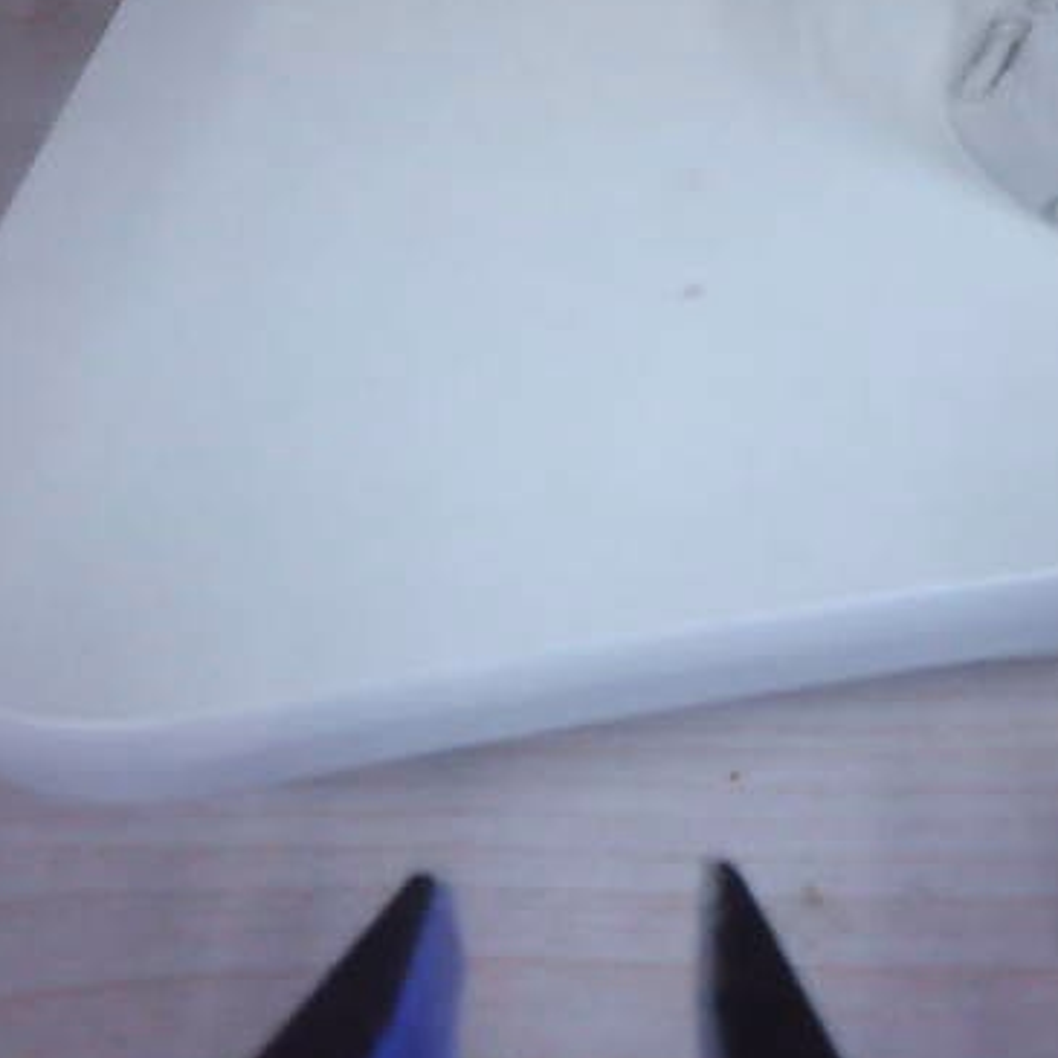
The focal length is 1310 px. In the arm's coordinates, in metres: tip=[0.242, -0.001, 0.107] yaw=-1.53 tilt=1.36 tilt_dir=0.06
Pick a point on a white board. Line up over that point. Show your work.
White board: pixel (482, 407)
Where the gripper would land: below the image
Error right in the image ≈ -0.028 m
Error up in the image ≈ 0.101 m
Image right, in the arm's axes = (cos(yaw), sin(yaw)) = (cos(-1.53), sin(-1.53)) = (0.041, -0.999)
Image up, in the arm's axes = (-sin(yaw), cos(yaw)) = (0.999, 0.041)
Move = error right × image right + error up × image up = -0.028 × (0.041, -0.999) + 0.101 × (0.999, 0.041) = (0.100, 0.032) m
New position = tip + move = (0.242, -0.001) + (0.100, 0.032) = (0.342, 0.031) m
Distance to move = √(0.100² + 0.032²) = 0.105 m
Lined up before the move (within 0.02 m)? 0.105 ≥ 0.02, so no
